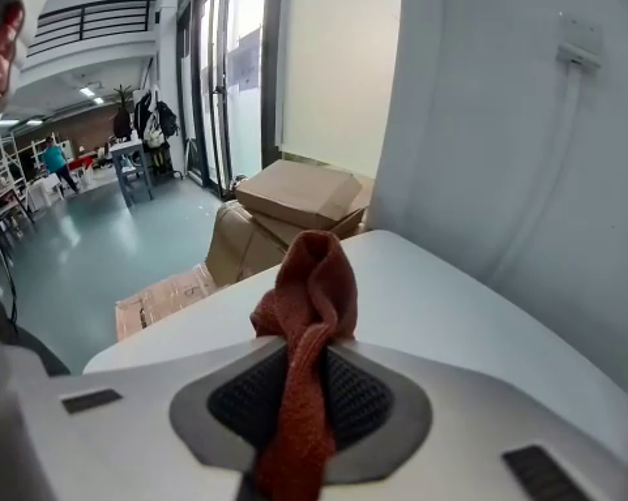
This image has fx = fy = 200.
the depth at the point at (256, 402)?
A) 76 mm B) 16 mm C) 165 mm D) 35 mm
A) 76 mm
Who's closer to the camera, the point at (299, 155) or the point at (145, 185)?
A) the point at (299, 155) B) the point at (145, 185)
A) the point at (299, 155)
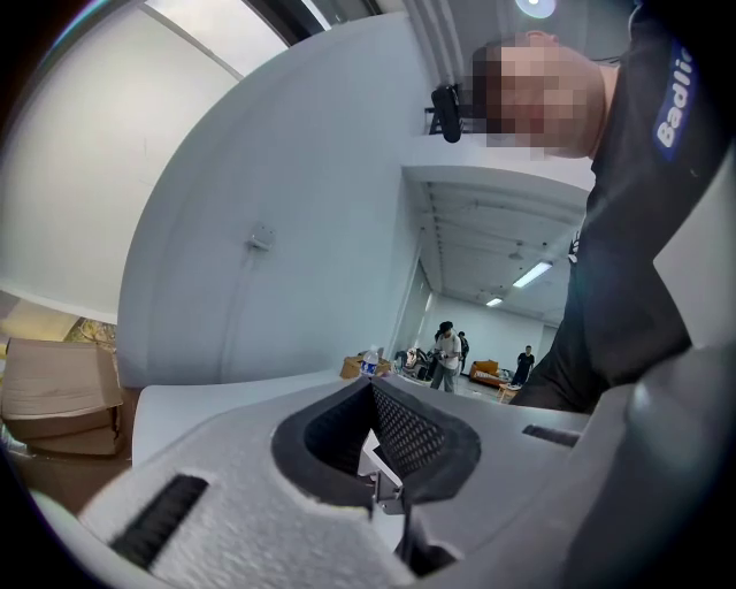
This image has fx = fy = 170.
the depth at the point at (491, 243)?
A) 639 mm B) 1153 mm C) 3753 mm D) 2081 mm
D) 2081 mm
Who's closer to the camera, the point at (527, 341) or the point at (335, 166)?
A) the point at (527, 341) B) the point at (335, 166)
B) the point at (335, 166)
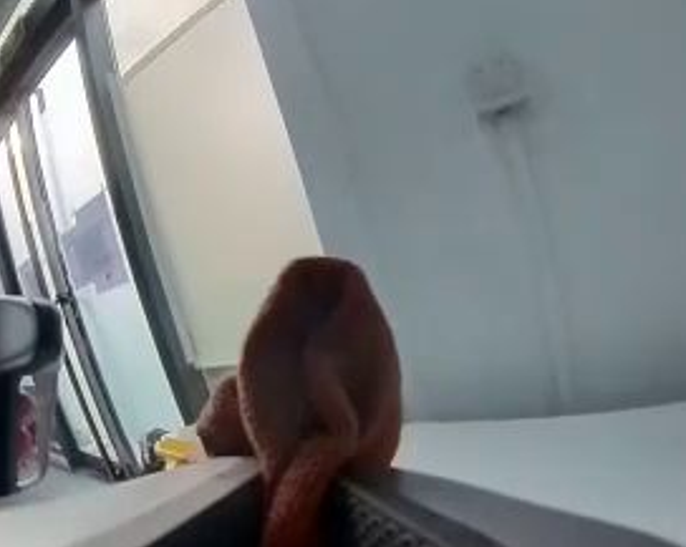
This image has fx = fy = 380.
the depth at the point at (377, 49)?
A) 209 mm B) 594 mm C) 1001 mm D) 353 mm
B) 594 mm
Who's closer to the camera, the point at (165, 270) or the point at (488, 69)?
A) the point at (165, 270) B) the point at (488, 69)
B) the point at (488, 69)
